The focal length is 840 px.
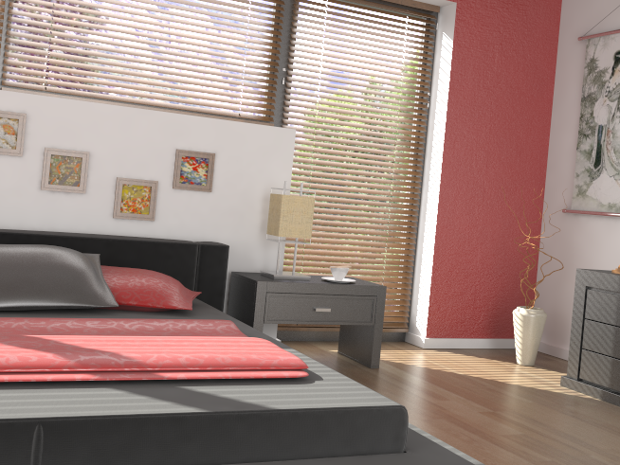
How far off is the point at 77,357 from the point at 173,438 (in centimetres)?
45

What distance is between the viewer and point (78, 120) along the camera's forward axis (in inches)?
161

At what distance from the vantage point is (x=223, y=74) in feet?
15.2

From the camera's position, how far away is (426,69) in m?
5.17

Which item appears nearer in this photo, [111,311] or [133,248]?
[111,311]

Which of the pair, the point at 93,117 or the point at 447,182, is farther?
the point at 447,182

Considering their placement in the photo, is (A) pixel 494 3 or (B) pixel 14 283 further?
(A) pixel 494 3

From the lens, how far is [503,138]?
17.0 ft

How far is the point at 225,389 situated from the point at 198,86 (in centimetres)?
269

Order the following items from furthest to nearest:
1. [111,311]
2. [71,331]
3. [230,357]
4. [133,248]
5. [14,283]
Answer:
1. [133,248]
2. [111,311]
3. [14,283]
4. [71,331]
5. [230,357]

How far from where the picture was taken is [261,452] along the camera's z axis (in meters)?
2.09

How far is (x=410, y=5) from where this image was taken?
16.5ft

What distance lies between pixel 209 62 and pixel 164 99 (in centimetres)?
35

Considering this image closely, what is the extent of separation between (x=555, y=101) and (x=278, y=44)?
1854mm

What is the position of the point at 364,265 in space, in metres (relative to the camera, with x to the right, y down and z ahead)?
(0.33, 0.20, 5.08)

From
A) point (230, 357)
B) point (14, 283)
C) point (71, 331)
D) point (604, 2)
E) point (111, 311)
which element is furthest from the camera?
point (604, 2)

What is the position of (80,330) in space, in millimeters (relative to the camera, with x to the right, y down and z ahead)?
(-747, 317, 2837)

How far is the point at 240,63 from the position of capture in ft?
15.3

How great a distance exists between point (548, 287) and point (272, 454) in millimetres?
3537

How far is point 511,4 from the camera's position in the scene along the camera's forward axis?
5.14m

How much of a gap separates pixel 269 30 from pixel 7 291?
2209 millimetres

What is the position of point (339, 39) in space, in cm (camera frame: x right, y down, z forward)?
(17, -113, 489)

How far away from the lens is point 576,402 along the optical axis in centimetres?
387
